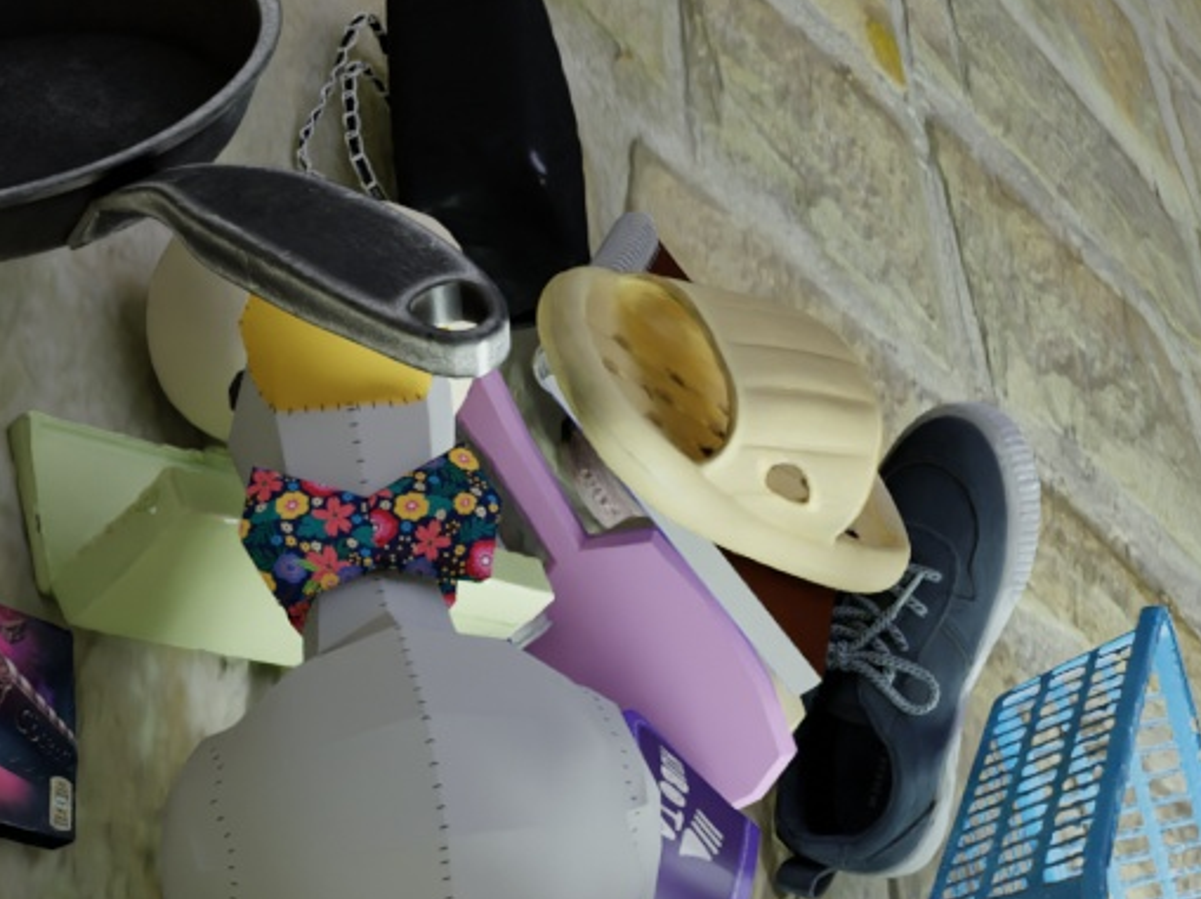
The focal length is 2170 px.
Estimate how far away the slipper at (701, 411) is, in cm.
84.7
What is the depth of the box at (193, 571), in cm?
75.3
